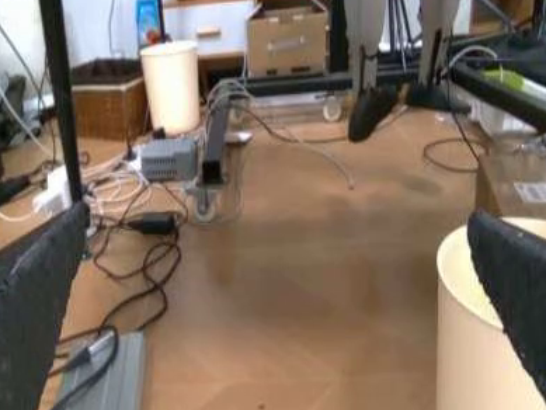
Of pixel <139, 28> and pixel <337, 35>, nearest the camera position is pixel <337, 35>.
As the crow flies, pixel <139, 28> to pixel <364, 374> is 2.0 meters.
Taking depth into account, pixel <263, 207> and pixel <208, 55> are 1.1 meters apart.
